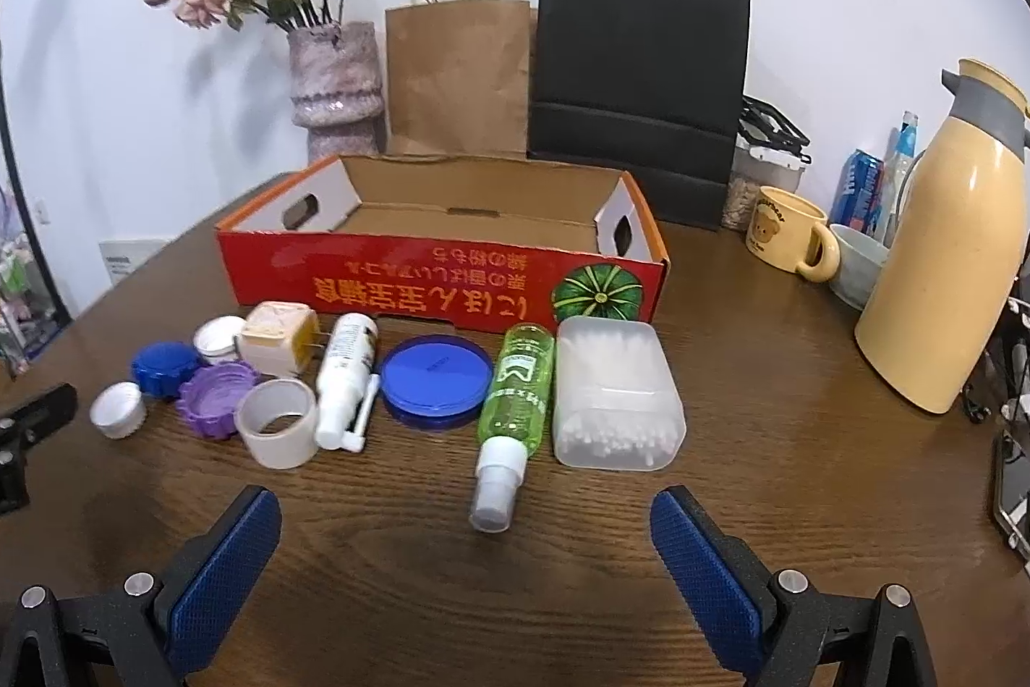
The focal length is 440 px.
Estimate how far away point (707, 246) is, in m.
0.45
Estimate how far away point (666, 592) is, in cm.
16.3
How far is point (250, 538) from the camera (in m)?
0.09
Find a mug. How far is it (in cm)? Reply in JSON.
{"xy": [788, 231], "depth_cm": 38.8}
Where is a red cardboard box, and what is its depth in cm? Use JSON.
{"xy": [482, 244], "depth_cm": 26.5}
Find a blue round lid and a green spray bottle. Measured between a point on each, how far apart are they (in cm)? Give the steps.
Blue round lid: at (435, 374), depth ≈ 25.3 cm
Green spray bottle: at (515, 407), depth ≈ 21.3 cm
Gap in the image plane ≈ 4.4 cm
Depth gap = 25.3 - 21.3 = 4.0 cm
Total distance = √(gap in the image plane² + depth gap²) = √(4.4² + 4.0²) = 5.9 cm
